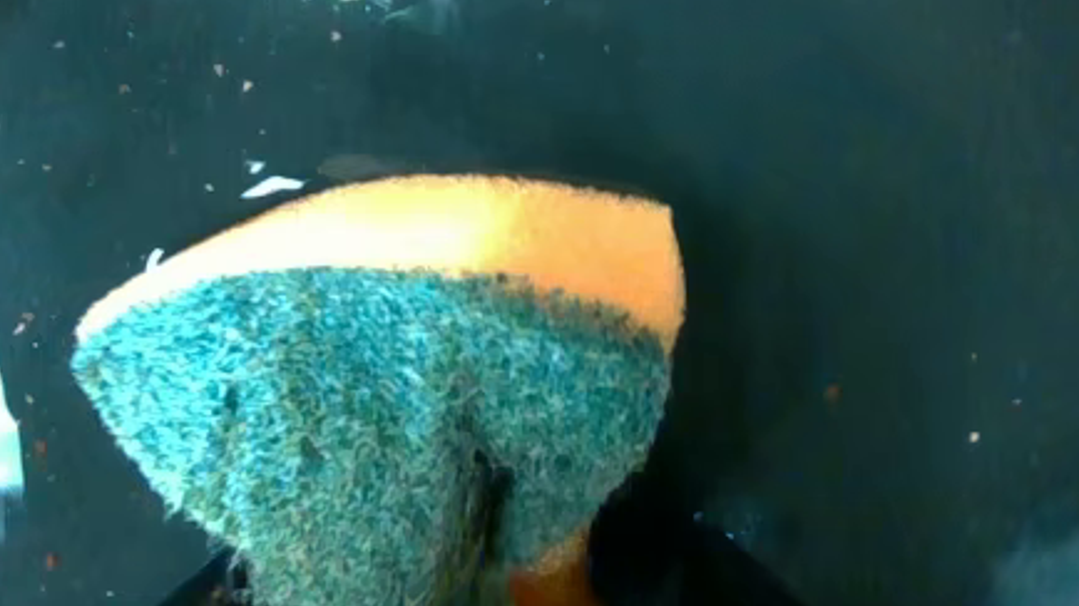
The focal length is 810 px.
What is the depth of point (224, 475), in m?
0.074
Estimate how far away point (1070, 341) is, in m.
0.095
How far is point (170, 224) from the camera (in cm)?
9.5
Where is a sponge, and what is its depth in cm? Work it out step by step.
Pixel: (394, 353)
Endpoints: (128, 453), (645, 453)
Size in the image = 645 - 128 = 517 px
Actual size: about 4.8 cm
Depth = focal length * actual size / size in the image = 810 * 4.8 / 517 = 7.5 cm
